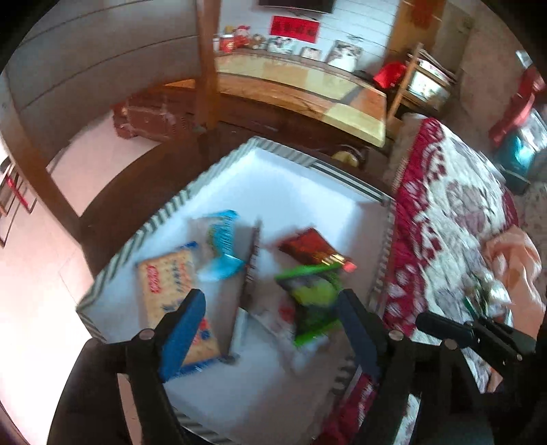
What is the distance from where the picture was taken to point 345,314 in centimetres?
9.7

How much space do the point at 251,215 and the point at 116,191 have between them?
8.37 inches

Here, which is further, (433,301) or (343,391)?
(433,301)

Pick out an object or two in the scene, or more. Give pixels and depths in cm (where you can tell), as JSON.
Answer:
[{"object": "cracker pack", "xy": [171, 291], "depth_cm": 16.6}, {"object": "dark wooden seat", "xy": [137, 192], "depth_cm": 25.4}, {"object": "blue packet", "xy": [222, 250], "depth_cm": 18.8}, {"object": "box", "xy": [294, 199], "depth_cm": 27.2}, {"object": "bed", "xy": [455, 219]}, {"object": "dark bar", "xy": [251, 270]}]

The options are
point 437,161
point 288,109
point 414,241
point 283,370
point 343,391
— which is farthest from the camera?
point 288,109

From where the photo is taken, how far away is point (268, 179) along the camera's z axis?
0.285 metres

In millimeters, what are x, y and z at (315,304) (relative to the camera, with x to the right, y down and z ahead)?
(33, 50, 147)

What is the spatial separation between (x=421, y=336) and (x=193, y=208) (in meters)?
0.327

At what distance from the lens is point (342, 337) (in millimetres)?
175

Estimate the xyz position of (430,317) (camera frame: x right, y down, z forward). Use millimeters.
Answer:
(123, 62, 117)

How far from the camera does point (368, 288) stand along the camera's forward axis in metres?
0.211

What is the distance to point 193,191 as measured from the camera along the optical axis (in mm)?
228

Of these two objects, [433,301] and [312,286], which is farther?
[433,301]

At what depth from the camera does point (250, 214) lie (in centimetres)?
24.7

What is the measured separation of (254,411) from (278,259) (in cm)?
15.2

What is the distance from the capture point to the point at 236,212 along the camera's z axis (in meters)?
0.229

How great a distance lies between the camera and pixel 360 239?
24.8 centimetres

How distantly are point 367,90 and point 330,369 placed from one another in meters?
1.149
